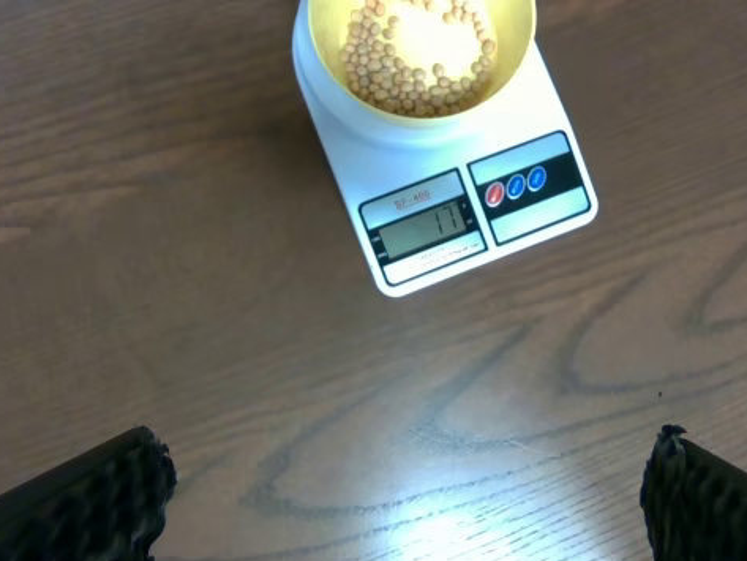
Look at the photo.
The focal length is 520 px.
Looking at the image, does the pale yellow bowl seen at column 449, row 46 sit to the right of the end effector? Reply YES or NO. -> YES.
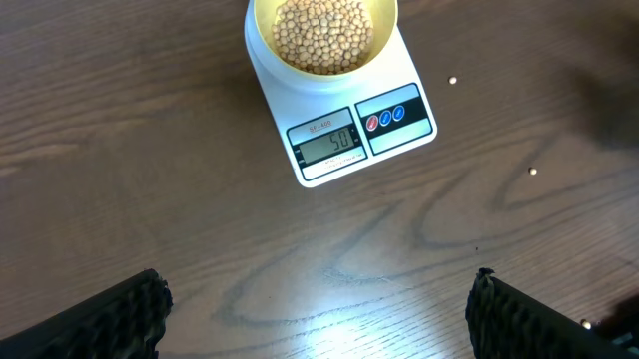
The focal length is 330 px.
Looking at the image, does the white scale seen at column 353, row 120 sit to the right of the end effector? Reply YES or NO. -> YES.
